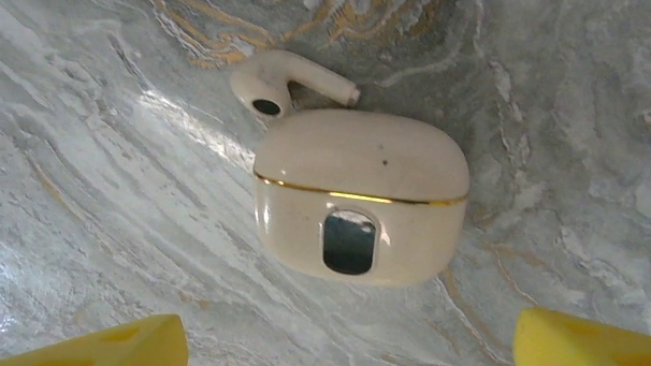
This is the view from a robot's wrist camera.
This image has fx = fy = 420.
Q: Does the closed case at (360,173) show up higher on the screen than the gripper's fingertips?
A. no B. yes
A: B
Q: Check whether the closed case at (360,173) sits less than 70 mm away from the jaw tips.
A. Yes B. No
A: A
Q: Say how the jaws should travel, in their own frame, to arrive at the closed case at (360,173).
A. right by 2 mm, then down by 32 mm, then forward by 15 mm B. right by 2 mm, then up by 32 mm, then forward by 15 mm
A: B
